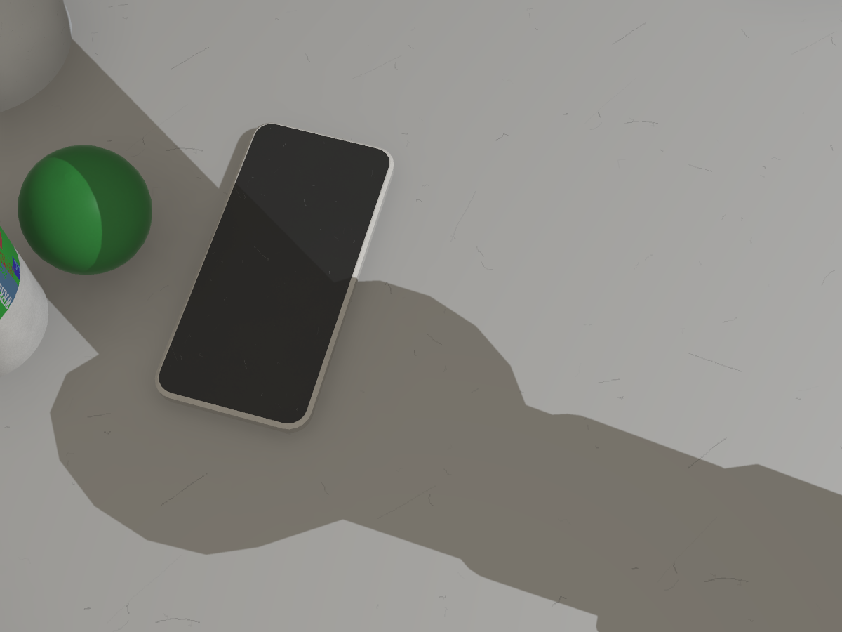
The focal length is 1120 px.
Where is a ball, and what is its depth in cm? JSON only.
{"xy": [85, 210], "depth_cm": 46.6}
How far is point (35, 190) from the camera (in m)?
0.469
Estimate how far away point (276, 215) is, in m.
0.516
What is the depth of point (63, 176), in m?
0.467
